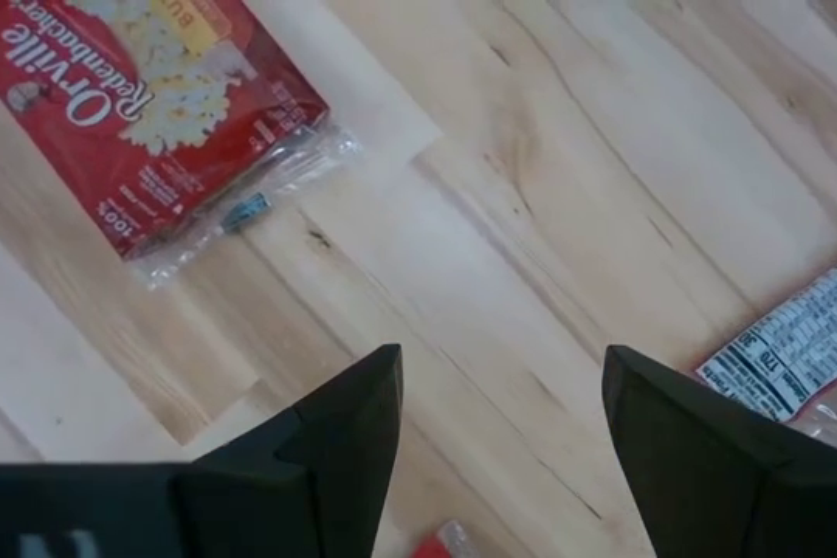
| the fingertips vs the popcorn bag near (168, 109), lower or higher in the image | lower |
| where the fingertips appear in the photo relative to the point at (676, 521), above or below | above |
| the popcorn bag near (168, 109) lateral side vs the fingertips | left |
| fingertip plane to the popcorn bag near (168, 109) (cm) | 11.9 |
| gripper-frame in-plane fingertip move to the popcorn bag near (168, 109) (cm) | left: 13.1, up: 5.0 |
